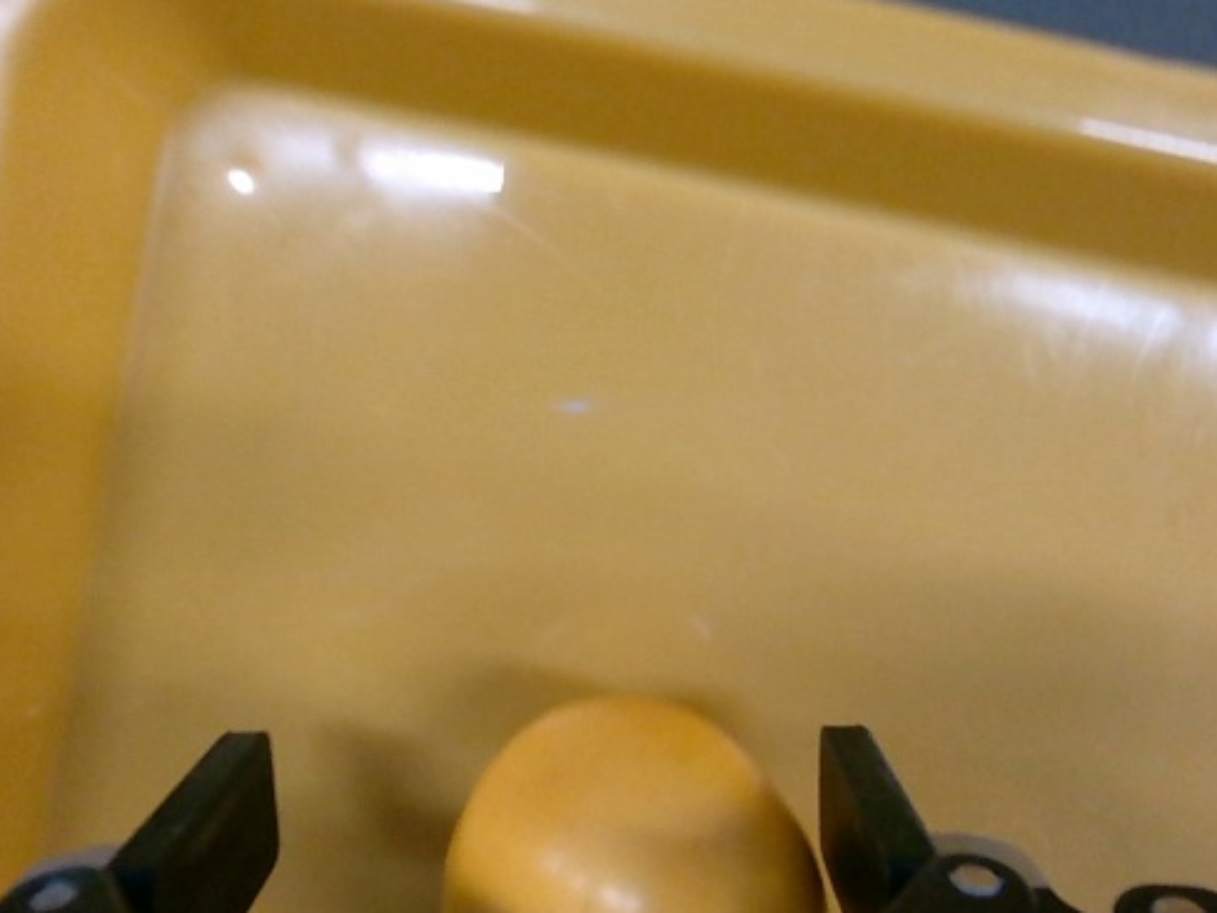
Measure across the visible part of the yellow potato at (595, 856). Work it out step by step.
True span ~ 5.4 cm
Endpoints: (447, 856), (814, 856)
Apparent span = 814 - 447 = 367 px
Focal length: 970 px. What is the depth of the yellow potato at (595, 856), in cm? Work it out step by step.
Distance from the camera = focal length * true span / apparent span = 970 * 5.4 / 367 = 14.3 cm
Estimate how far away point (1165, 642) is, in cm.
17.1
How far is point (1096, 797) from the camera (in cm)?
17.3
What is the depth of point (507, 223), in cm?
16.8
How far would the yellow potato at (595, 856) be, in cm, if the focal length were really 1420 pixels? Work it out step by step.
Distance from the camera = focal length * true span / apparent span = 1420 * 5.4 / 367 = 20.9 cm
